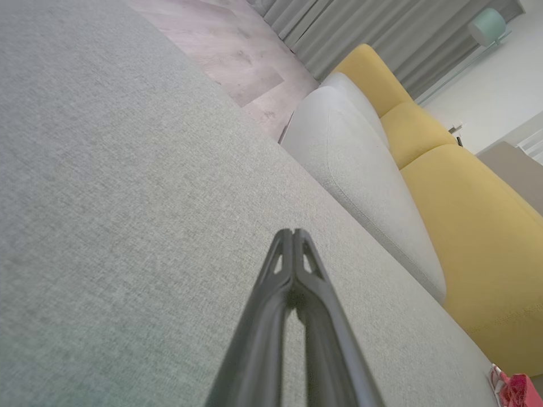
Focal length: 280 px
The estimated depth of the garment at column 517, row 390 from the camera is 14 in.
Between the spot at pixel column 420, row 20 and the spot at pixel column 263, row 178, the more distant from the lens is the spot at pixel column 420, row 20.
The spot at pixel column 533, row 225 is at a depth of 30 in.
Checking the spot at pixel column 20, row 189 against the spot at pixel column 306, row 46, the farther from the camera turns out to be the spot at pixel column 306, row 46.
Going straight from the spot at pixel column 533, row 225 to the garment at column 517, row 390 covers 25 in.
